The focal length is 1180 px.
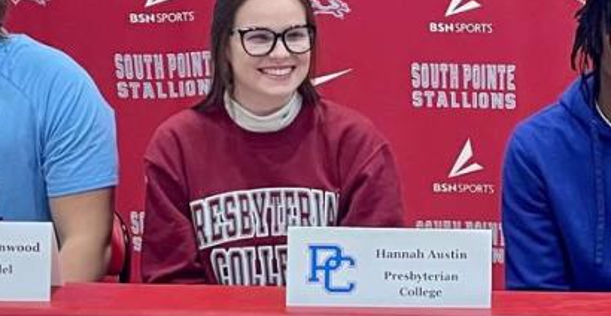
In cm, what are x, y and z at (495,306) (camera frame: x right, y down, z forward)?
(17, 13, 104)

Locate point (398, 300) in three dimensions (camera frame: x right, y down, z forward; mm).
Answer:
(83, 127, 1051)

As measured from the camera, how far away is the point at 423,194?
3.63 m

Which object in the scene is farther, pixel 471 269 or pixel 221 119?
pixel 221 119

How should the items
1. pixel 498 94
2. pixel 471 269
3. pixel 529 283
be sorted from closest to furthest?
pixel 471 269
pixel 529 283
pixel 498 94

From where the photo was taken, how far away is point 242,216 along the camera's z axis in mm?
2106

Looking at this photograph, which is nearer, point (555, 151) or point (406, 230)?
point (406, 230)

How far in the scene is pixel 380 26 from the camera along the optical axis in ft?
11.5

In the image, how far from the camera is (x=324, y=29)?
353cm

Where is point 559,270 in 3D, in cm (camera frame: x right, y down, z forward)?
(43, 19, 198)

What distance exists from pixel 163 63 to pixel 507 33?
3.41 ft

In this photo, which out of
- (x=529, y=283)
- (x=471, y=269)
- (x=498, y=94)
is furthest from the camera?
(x=498, y=94)

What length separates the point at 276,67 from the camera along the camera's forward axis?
2.08m

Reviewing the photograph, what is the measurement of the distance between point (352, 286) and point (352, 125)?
3.62ft

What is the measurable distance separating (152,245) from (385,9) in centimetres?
157

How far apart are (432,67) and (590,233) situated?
5.23 feet

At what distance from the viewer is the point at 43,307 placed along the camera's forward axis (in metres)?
1.08

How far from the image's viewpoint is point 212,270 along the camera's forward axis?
2.12 metres

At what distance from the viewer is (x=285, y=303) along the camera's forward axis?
107 cm

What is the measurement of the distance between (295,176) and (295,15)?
0.29 meters

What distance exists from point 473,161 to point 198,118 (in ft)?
5.18

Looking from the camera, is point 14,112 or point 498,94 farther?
point 498,94

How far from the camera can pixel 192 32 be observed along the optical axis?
3587 millimetres
